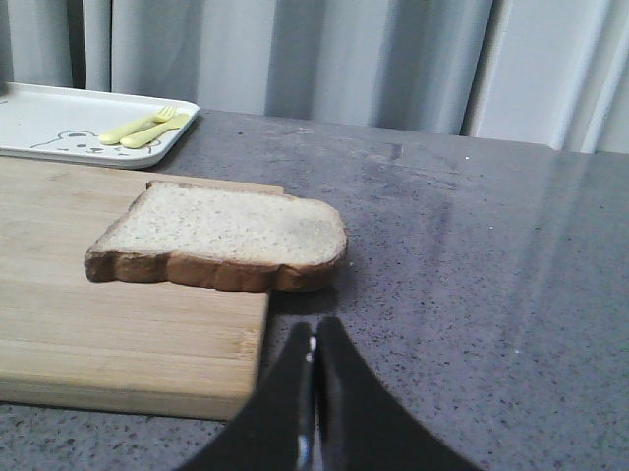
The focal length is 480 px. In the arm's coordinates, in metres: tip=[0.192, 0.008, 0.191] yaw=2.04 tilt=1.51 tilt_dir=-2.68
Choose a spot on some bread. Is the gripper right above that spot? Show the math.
Bread: pixel (187, 235)
Going straight down, the gripper lands: below the image
Offset right in the image ~ -0.072 m
Offset up in the image ~ 0.160 m
Image right, in the arm's axes = (cos(yaw), sin(yaw)) = (cos(2.04), sin(2.04)) = (-0.452, 0.892)
Image up, in the arm's axes = (-sin(yaw), cos(yaw)) = (-0.892, -0.452)
Move = offset right * image right + offset up * image up = -0.072 * (-0.452, 0.892) + 0.160 * (-0.892, -0.452) = (-0.110, -0.137) m
Goal = tip + move = (0.192, 0.008) + (-0.110, -0.137) = (0.082, -0.129) m
Distance to move = sqrt((-0.110)**2 + (-0.137)**2) = 0.176 m
Lined up (within 0.02 m)? 0.176 >= 0.02, so no
